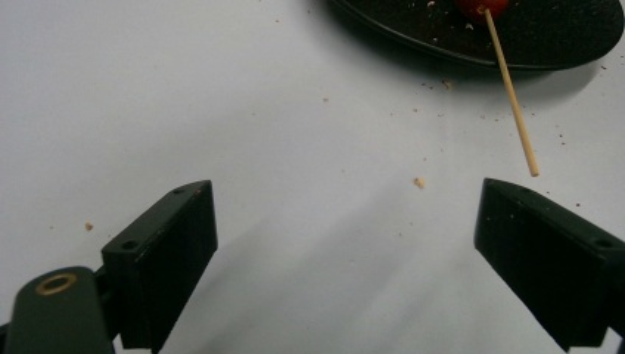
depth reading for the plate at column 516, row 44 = 18.3cm
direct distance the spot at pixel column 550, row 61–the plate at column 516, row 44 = 2.4cm
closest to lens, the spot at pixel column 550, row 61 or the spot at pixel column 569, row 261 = The spot at pixel column 569, row 261
